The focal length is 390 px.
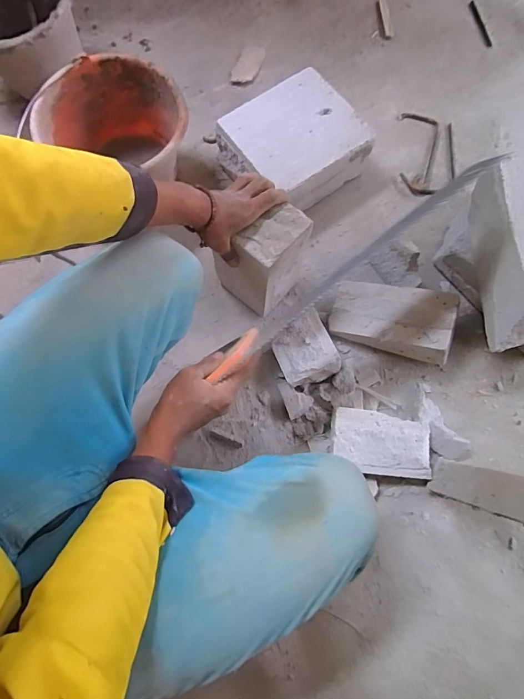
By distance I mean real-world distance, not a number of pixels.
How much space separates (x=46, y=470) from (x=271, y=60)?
0.91 meters

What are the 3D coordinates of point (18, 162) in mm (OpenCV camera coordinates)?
(-176, -135, 282)

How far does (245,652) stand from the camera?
1.149 ft

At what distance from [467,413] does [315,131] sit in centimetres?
57.2

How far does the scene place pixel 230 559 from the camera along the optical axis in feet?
1.18

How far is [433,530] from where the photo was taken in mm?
638

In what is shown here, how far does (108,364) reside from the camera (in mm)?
410

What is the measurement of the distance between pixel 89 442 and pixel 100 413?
32 millimetres

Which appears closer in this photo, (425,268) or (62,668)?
(62,668)

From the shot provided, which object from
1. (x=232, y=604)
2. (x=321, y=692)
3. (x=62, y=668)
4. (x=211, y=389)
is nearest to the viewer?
(x=62, y=668)

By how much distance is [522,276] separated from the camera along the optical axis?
1.784ft

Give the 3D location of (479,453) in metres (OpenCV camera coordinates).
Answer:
(0.374, 0.179, 0.671)

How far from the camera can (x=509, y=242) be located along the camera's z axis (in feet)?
1.83

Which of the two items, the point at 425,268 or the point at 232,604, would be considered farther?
the point at 425,268

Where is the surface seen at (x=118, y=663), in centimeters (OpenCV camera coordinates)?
(-10.4, 22.7, 28.2)

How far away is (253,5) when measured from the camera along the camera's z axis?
34.91 inches

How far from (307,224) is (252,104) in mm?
327

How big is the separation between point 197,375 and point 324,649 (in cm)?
48.0

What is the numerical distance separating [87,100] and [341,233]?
514 millimetres

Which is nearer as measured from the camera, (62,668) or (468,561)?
(62,668)

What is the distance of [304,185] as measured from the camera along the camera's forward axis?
68.7 cm

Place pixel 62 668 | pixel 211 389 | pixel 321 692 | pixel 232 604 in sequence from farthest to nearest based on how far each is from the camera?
1. pixel 321 692
2. pixel 211 389
3. pixel 232 604
4. pixel 62 668

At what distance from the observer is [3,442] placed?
38.6 cm
